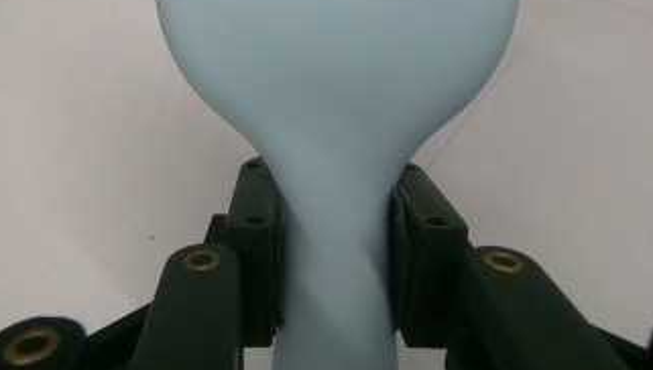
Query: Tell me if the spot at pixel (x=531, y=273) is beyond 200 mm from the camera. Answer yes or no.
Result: no
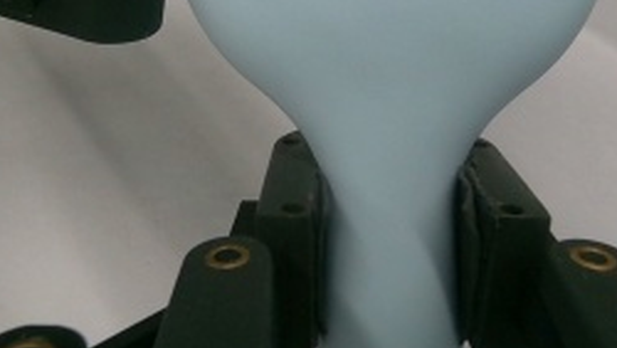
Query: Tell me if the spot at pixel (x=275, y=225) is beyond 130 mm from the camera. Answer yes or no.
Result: no
